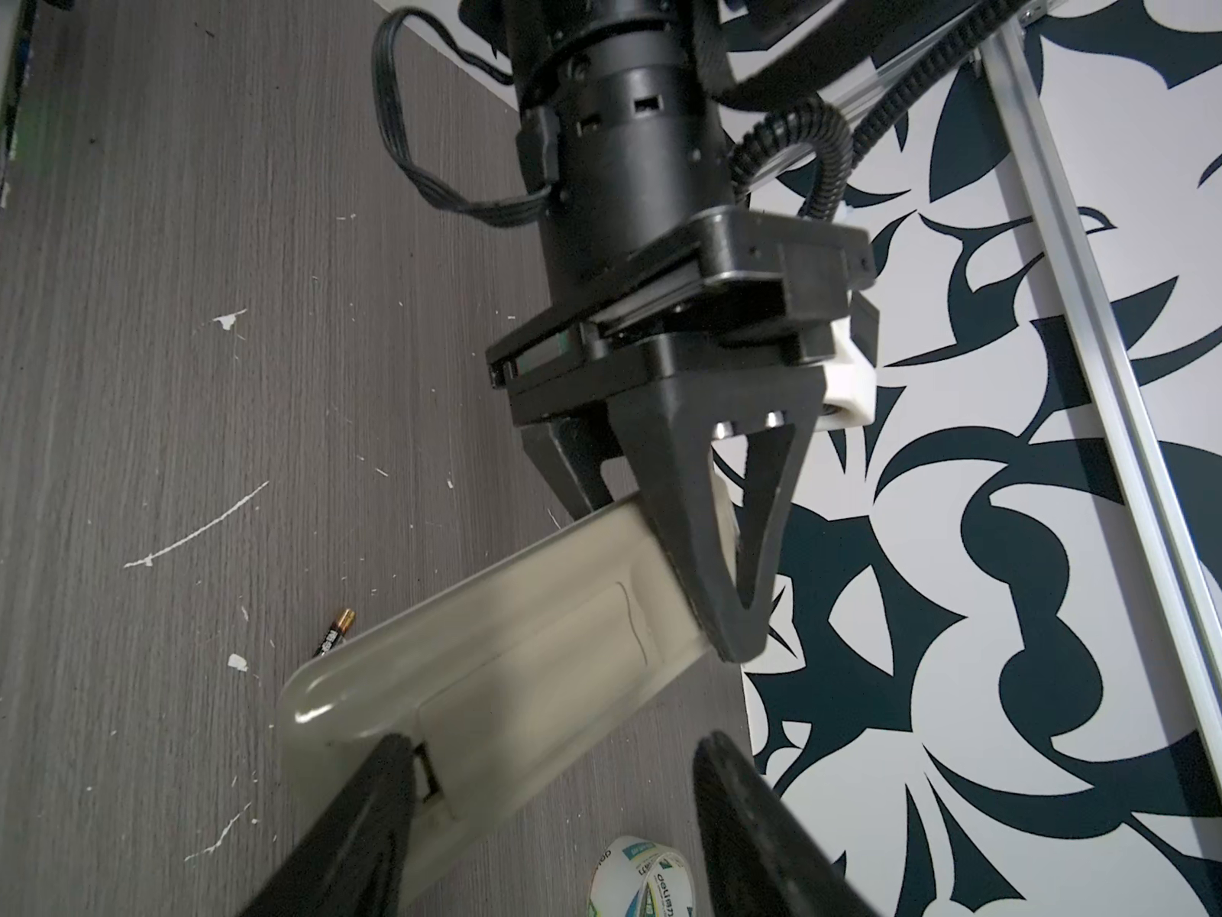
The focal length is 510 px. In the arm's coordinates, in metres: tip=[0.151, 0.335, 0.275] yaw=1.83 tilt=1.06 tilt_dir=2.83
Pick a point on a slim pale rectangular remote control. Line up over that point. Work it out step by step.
Slim pale rectangular remote control: at (494, 674)
Going straight down, the gripper lands at: (497, 749)
Offset right in the image ~ -0.002 m
Offset up in the image ~ 0.014 m
Image right, in the arm's axes = (cos(yaw), sin(yaw)) = (cos(1.83), sin(1.83)) = (-0.256, 0.967)
Image up, in the arm's axes = (-sin(yaw), cos(yaw)) = (-0.967, -0.256)
Move = offset right * image right + offset up * image up = -0.002 * (-0.256, 0.967) + 0.014 * (-0.967, -0.256) = (-0.013, -0.006) m
New position = tip + move = (0.151, 0.335) + (-0.013, -0.006) = (0.138, 0.329) m
Distance to move = sqrt((-0.013)**2 + (-0.006)**2) = 0.014 m
Already lined up (within 0.02 m)? 0.014 < 0.02, so yes
